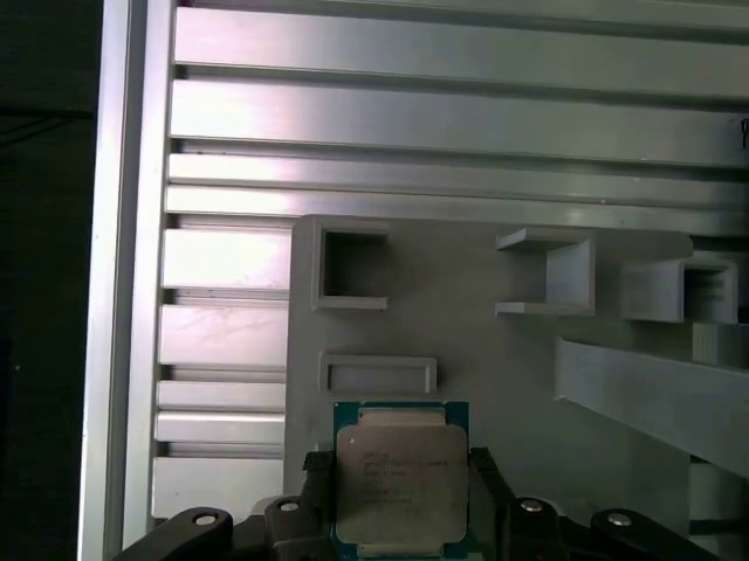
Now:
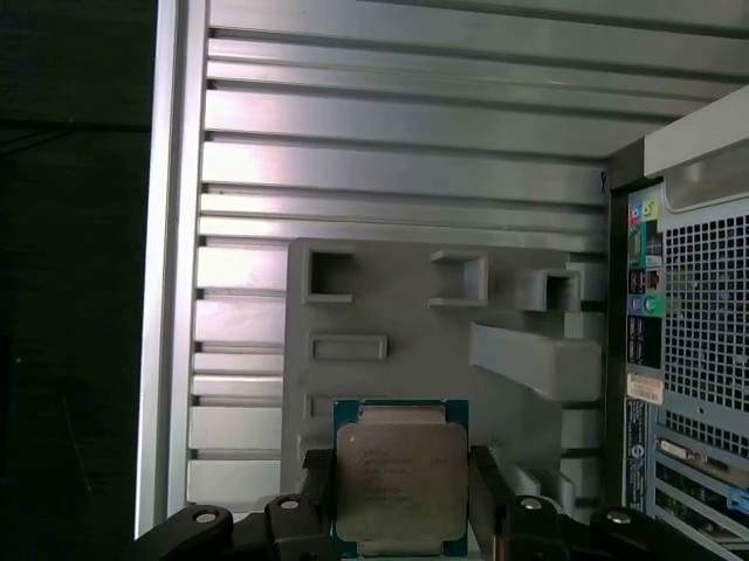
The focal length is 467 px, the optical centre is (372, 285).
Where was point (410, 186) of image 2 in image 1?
[468, 142]
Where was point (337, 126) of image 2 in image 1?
[364, 57]
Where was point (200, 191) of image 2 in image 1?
[169, 149]
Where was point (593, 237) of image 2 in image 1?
[731, 215]
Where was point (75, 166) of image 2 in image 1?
[76, 158]
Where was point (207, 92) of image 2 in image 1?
[179, 11]
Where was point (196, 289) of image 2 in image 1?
[162, 288]
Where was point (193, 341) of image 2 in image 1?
[158, 364]
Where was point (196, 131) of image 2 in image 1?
[162, 65]
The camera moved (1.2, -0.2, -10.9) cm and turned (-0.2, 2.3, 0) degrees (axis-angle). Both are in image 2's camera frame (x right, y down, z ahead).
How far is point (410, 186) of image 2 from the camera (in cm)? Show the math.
In image 1: (468, 142)
Lens distortion: small
Without the rotation = (468, 142) rotated by (0.2, -2.3, 0) degrees = (449, 141)
Disparity in y = 141 - 186 = -45 px
Pixels from centre = 141 - 285 = -144 px
Depth = (focal length · move down - pixels from centre · move ahead) / disparity = (467 · (-0.2) - (-144) · (-10.9)) / (-45) = (-93.4 - 1569.6) / (-45) = -1663 / (-45) = 37.0 cm
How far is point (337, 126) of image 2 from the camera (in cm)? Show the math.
In image 1: (364, 57)
Lens distortion: small
Without the rotation = (364, 57) rotated by (0.2, -2.3, 0) degrees = (345, 55)
Disparity in y = 55 - 126 = -71 px
Pixels from centre = 55 - 285 = -230 px
Depth = (focal length · move down - pixels from centre · move ahead) / disparity = (467 · (-0.2) - (-230) · (-10.9)) / (-71) = (-93.4 - 2507) / (-71) = -2600.4 / (-71) = 36.6 cm
